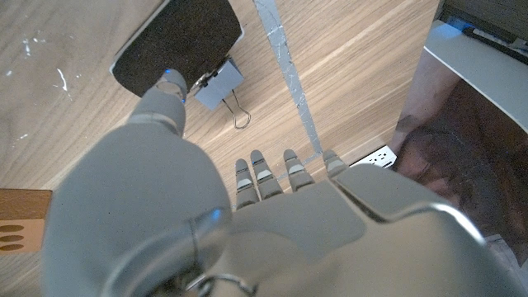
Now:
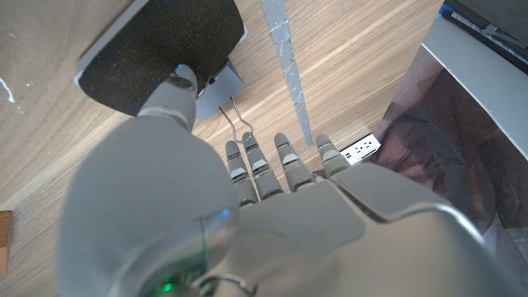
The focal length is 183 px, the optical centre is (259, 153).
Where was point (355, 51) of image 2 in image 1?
[352, 55]
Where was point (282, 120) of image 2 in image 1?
[287, 123]
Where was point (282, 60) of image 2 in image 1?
[281, 62]
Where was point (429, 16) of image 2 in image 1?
[424, 20]
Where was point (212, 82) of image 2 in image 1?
[215, 75]
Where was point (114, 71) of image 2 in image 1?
[138, 61]
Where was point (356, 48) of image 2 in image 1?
[353, 52]
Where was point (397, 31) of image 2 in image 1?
[393, 36]
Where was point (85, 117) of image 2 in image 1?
[115, 107]
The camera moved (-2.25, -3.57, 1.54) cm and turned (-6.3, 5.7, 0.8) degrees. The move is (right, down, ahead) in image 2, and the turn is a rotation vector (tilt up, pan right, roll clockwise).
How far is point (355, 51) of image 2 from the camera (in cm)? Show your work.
In image 1: (352, 55)
Lens distortion: small, but non-square pixels can throw off triangulation
Depth ≈ 24.8 cm
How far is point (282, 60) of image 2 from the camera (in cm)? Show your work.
In image 1: (281, 62)
Lens distortion: small, but non-square pixels can throw off triangulation
Depth ≈ 20.7 cm
